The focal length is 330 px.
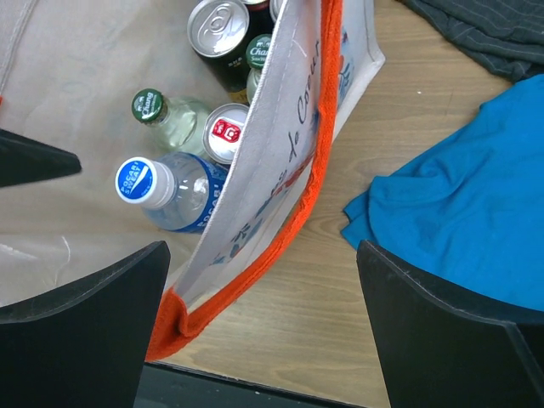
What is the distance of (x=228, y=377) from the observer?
391 millimetres

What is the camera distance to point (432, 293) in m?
0.09

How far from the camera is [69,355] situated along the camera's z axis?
0.08 meters

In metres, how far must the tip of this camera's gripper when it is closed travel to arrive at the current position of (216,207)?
0.03

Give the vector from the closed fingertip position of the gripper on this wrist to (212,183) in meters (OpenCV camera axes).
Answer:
(-0.040, -0.036, 0.098)

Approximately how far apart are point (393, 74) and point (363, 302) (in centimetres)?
26.1

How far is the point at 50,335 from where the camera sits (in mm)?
72

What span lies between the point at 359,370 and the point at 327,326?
0.182 ft

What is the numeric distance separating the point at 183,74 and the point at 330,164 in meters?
0.19

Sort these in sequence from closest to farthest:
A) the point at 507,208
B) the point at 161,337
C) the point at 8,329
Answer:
the point at 8,329
the point at 161,337
the point at 507,208

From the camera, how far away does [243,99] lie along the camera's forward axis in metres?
0.35

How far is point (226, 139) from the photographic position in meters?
0.28

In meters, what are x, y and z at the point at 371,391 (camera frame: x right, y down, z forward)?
(0.103, 0.198, 0.353)

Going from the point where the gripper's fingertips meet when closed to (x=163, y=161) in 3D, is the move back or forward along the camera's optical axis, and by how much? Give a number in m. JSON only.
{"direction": "forward", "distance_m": 0.085}

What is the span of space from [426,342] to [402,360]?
0.78 inches

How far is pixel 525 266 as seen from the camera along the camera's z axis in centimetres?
32.6

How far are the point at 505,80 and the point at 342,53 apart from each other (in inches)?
8.68

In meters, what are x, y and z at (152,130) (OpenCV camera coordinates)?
(-0.099, -0.061, 0.271)

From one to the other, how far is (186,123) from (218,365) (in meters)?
0.28

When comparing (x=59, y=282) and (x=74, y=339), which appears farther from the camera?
(x=59, y=282)

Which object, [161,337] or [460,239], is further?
[460,239]

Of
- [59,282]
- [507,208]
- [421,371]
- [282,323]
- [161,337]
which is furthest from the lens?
[282,323]

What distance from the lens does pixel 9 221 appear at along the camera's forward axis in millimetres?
237

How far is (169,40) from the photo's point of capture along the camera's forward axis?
0.31m

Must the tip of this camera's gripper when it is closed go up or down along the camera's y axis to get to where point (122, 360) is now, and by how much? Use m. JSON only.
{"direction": "down", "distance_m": 0.030}

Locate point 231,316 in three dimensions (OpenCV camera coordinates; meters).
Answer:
(-0.051, 0.132, 0.397)

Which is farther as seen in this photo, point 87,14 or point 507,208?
point 507,208
